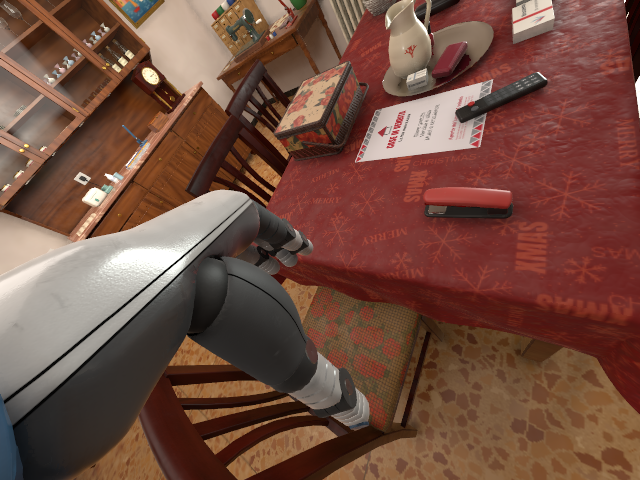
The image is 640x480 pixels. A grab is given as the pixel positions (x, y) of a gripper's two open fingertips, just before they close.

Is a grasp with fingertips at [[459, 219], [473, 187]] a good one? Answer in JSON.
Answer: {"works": true}

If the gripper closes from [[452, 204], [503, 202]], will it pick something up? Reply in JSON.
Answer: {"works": false, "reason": "too_narrow"}

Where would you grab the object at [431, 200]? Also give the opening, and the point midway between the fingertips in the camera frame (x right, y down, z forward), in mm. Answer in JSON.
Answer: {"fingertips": [[471, 221], [482, 186]], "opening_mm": 78, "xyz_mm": [292, -68, 445]}

